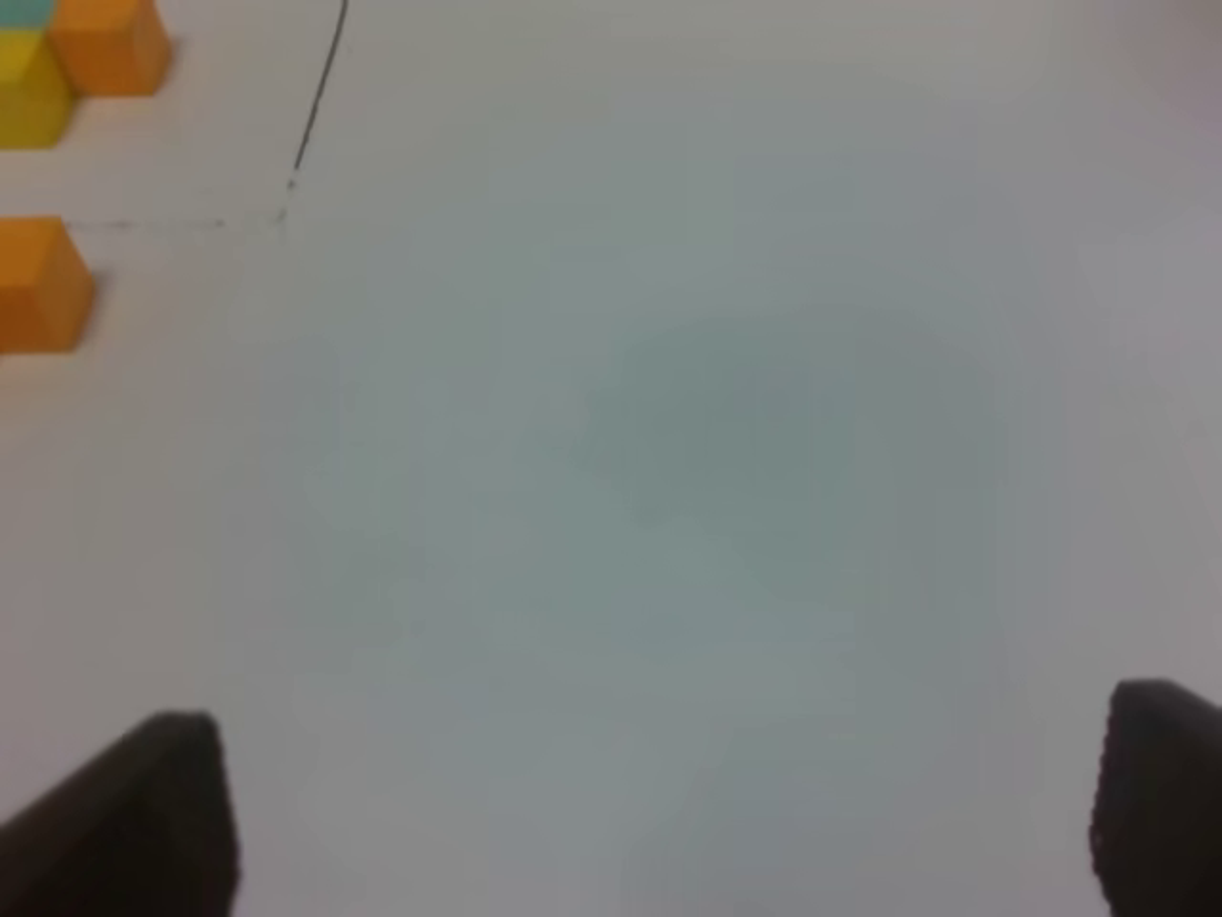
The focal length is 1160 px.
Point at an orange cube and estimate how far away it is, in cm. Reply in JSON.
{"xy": [39, 285], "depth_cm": 38.1}
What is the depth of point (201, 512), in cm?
35.7
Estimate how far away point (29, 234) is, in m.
0.392
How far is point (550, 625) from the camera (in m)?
0.334
